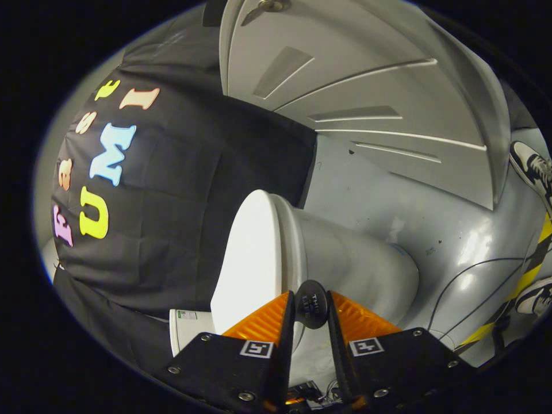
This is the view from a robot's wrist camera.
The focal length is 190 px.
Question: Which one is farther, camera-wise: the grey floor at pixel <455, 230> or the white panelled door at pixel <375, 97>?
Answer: grey floor

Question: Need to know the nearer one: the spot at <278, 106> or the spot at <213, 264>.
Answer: spot at <278, 106>

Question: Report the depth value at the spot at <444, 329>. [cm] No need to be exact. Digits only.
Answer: 16

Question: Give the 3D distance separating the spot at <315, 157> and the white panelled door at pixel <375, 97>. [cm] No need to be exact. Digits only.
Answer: 99

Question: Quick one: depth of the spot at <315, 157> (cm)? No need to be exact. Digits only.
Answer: 108

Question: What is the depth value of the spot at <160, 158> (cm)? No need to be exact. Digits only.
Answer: 83

